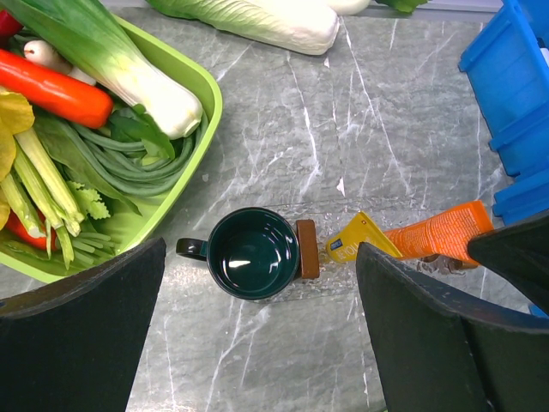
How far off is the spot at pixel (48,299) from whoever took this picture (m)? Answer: It's roughly 0.080 m from the lens.
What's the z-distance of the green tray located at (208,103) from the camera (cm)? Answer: 39.3 cm from the camera.
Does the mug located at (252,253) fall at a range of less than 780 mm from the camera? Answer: yep
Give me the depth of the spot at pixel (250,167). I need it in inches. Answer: Depth: 17.3 in.
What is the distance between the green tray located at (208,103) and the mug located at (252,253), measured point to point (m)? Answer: Just about 0.183 m.
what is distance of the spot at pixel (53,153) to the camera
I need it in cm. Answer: The depth is 35.0 cm.
